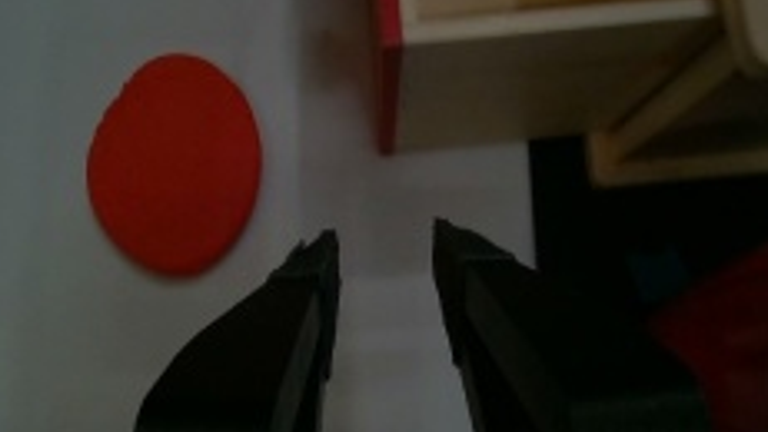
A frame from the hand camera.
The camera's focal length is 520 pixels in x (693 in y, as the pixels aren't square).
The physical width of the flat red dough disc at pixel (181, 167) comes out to 6.7 centimetres.
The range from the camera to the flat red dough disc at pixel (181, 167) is 20.7 centimetres.
